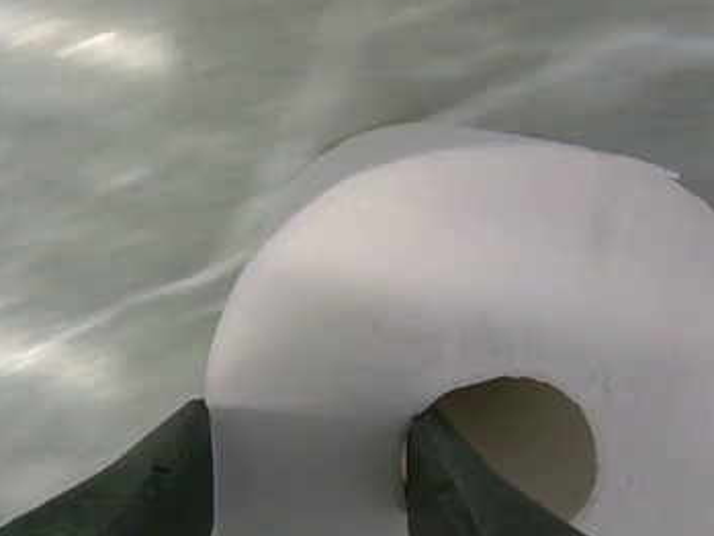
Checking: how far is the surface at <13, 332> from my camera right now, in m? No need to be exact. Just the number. 0.23
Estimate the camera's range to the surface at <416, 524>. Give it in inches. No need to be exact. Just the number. 5
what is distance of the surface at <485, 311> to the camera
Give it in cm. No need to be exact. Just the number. 13
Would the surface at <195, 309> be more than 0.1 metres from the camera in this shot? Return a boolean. true
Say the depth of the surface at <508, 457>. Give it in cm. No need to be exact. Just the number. 14
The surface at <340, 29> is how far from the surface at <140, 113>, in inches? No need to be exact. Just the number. 2
